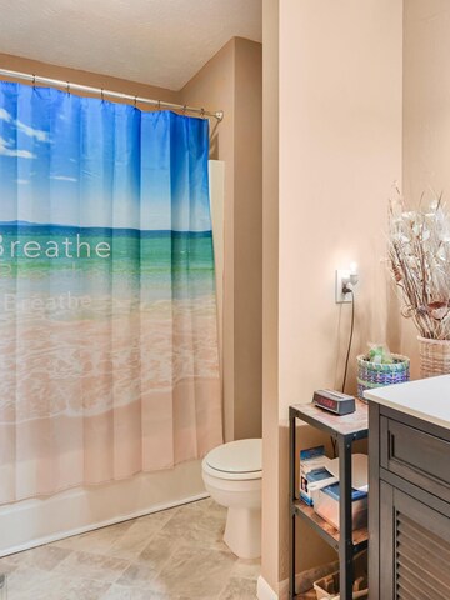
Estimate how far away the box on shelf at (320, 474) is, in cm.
149.5
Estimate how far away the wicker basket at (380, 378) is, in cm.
149.7
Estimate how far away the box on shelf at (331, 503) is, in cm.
135.8
